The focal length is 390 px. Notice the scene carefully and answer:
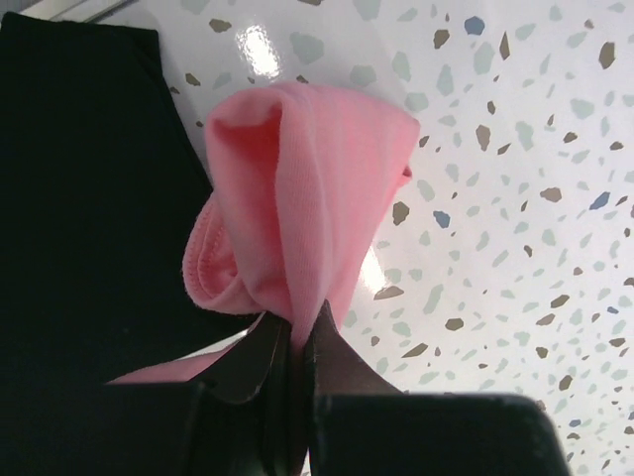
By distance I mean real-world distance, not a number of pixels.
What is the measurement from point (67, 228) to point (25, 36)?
11.4 centimetres

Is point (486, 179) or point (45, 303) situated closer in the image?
point (45, 303)

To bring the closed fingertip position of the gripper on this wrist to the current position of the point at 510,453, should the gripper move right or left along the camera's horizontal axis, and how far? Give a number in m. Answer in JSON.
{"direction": "right", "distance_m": 0.023}

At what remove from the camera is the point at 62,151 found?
24.0cm

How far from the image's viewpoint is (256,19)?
249mm

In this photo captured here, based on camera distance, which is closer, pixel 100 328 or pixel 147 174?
pixel 147 174

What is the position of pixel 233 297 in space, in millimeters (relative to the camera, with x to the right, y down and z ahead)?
(-30, 19, 130)

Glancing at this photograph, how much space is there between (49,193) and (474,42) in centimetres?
31.0

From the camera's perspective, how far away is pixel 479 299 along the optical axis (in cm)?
36.3

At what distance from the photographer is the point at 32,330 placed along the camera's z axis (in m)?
0.269

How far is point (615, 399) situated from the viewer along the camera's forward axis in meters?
0.451

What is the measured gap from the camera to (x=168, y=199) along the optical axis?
0.852 feet

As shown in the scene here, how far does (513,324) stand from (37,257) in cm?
40.8

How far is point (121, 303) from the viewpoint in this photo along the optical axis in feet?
0.896

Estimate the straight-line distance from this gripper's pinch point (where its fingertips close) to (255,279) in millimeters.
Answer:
31

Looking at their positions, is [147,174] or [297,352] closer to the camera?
[297,352]

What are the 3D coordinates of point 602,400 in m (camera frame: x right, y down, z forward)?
(0.327, 0.186, 0.447)

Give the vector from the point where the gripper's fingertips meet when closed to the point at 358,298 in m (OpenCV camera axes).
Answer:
(0.038, 0.026, 0.190)

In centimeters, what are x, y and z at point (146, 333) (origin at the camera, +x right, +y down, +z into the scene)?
(-12.9, 6.7, 28.0)

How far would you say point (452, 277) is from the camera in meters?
0.348

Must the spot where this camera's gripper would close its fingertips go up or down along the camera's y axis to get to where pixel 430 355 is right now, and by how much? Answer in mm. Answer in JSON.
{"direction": "down", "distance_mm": 87}

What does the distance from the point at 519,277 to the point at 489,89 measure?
17.4 cm

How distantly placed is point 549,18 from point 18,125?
36.7 centimetres

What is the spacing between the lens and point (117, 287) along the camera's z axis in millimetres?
269

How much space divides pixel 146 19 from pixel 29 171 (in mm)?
120

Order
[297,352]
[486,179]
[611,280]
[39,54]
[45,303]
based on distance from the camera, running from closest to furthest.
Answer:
[297,352], [39,54], [45,303], [486,179], [611,280]

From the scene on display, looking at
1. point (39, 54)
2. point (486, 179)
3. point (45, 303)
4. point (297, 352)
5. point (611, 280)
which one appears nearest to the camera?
point (297, 352)
